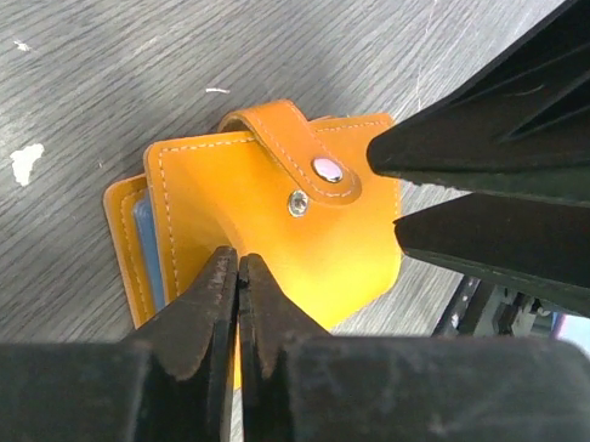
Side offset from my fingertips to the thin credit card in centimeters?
2.3 cm left
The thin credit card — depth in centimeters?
14.0 cm
